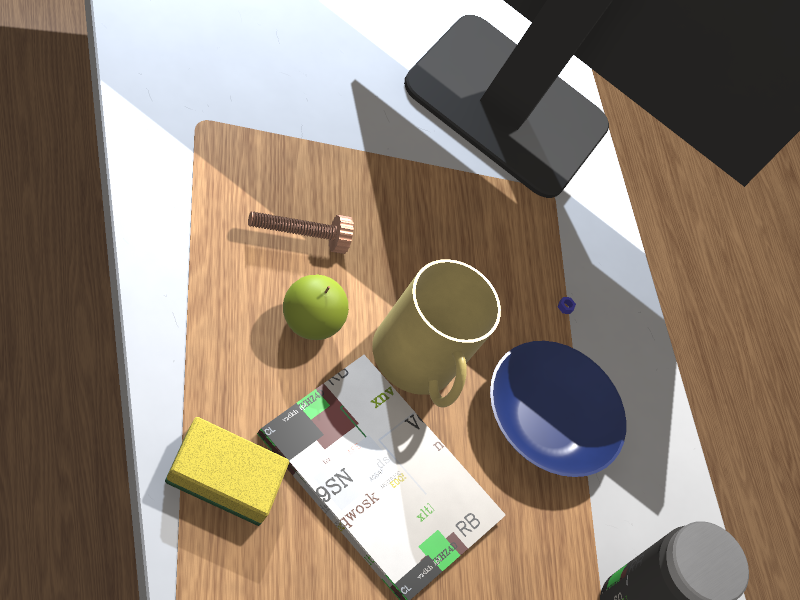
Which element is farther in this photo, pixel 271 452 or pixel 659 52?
pixel 659 52

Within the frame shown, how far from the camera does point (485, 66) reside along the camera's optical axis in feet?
5.627

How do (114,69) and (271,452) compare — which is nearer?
(271,452)

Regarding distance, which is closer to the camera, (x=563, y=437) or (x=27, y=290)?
(x=563, y=437)

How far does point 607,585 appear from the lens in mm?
1409

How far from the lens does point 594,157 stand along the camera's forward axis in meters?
1.721

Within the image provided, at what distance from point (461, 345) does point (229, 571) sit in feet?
0.976

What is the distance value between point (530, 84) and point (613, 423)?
15.40 inches

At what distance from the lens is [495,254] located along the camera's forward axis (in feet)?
5.217

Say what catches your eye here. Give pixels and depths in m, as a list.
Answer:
- bolt (320, 230): 1.488 m
- jar (684, 568): 1.302 m

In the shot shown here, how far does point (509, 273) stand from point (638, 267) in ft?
0.551

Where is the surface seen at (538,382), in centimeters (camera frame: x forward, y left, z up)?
(151.9, -14.2, -8.5)

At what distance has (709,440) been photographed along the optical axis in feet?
8.020

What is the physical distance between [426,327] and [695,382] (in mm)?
1224

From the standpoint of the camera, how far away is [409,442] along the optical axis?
1.417 metres

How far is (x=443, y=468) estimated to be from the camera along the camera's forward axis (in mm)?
1417

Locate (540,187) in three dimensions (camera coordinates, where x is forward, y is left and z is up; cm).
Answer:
(165.0, -15.7, 12.6)

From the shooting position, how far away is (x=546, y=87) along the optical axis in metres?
1.621
